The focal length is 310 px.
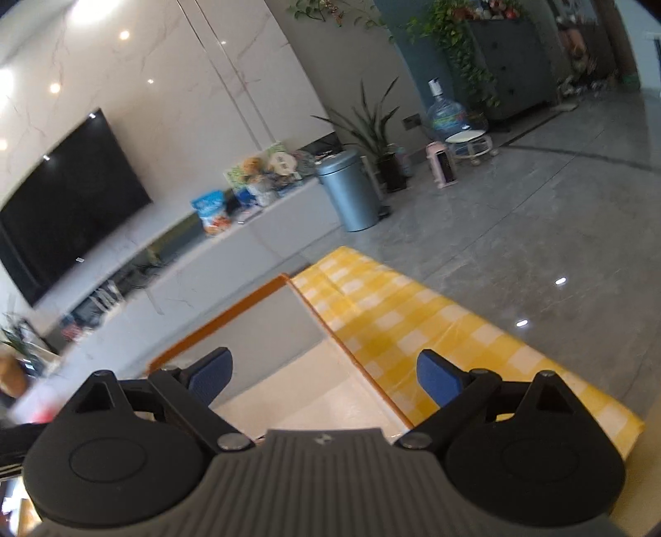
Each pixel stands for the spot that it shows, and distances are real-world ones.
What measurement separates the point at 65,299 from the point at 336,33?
8.133ft

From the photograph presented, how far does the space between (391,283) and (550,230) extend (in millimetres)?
892

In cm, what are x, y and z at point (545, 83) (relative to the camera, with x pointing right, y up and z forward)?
(199.5, 176.7, 185.1)

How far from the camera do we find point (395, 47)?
1683mm

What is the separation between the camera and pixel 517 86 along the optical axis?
176.7 centimetres

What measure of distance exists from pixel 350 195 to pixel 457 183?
0.615 metres

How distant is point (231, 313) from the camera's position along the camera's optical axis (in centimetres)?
34.8

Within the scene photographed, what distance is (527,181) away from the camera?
123.5cm

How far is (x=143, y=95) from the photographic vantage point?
1.311 m

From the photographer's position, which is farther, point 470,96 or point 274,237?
point 470,96

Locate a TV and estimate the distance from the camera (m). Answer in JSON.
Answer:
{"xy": [65, 198], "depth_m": 1.255}

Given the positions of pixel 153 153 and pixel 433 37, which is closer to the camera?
pixel 153 153

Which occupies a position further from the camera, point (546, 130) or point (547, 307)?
point (546, 130)

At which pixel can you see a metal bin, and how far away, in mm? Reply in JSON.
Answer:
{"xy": [351, 190], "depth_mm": 1493}

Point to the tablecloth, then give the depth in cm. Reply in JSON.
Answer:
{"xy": [413, 325], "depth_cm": 35.3}

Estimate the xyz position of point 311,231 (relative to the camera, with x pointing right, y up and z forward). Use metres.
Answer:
(-0.082, 0.256, 1.697)

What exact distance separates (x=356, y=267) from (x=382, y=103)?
1737 mm

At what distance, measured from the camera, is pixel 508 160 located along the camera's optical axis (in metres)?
1.497

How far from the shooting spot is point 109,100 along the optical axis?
1.234 metres

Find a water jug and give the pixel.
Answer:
[443,111]

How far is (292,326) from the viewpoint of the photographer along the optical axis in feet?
1.246
